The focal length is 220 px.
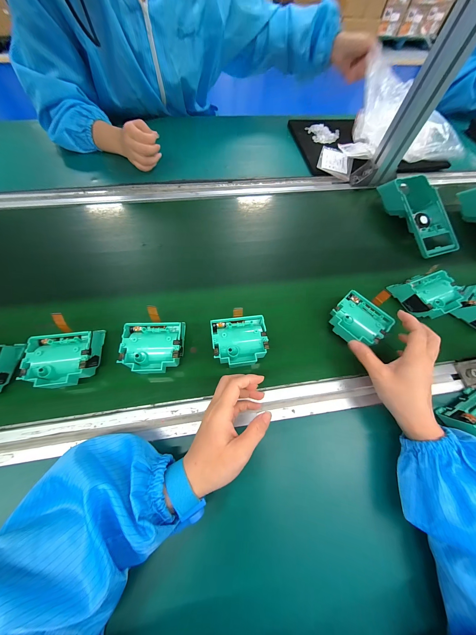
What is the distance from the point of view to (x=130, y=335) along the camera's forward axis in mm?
290

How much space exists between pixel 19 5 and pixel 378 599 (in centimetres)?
102.9

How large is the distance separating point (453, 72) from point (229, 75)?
0.566 metres

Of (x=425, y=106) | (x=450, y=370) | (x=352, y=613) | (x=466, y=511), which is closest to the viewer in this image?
(x=466, y=511)

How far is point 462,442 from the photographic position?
23.0cm

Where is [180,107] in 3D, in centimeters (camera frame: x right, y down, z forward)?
(-16.2, -59.2, 61.7)

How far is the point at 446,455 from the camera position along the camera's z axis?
0.219 m

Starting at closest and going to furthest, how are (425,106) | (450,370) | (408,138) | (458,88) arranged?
1. (450,370)
2. (425,106)
3. (408,138)
4. (458,88)

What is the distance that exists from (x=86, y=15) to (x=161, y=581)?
35.08 inches

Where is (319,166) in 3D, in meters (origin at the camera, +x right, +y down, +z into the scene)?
(0.188, -0.348, 0.505)

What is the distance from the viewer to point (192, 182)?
0.491m

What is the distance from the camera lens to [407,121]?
0.408 metres

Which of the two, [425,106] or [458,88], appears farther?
[458,88]

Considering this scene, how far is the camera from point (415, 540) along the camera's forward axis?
237 millimetres

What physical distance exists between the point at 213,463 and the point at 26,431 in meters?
0.243

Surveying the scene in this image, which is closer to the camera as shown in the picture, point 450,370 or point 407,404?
point 407,404

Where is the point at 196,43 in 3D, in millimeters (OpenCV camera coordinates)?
(-100, -657, 526)

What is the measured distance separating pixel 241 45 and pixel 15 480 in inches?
39.61

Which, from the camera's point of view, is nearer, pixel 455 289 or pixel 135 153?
pixel 455 289

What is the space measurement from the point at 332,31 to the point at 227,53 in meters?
0.266

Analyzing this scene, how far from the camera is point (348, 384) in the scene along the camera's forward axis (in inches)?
12.13

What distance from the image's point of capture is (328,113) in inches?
27.98

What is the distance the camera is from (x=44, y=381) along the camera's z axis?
0.272 m
